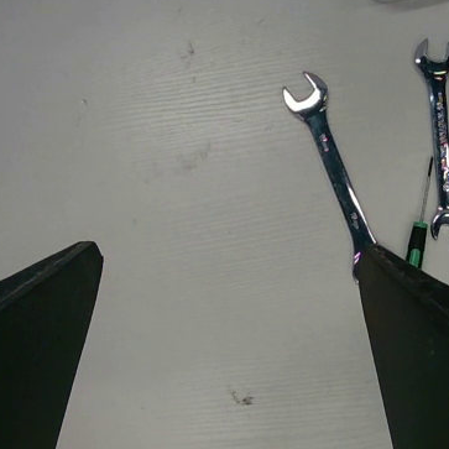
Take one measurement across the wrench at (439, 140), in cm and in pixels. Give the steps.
Physical span ≈ 12.0 cm
Endpoints: (435, 60), (445, 224)
Apparent span = √((445 - 435)² + (224 - 60)²) = 164 px
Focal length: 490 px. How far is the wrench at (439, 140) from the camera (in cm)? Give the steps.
Distance from the camera = focal length × physical span / apparent span = 490 × 12.0 / 164 = 35.9 cm
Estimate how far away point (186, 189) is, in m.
0.378
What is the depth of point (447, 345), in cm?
8.5
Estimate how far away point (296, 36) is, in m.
0.368
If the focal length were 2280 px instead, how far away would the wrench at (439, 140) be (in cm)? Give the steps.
Distance from the camera = focal length × physical span / apparent span = 2280 × 12.0 / 164 = 166.8 cm
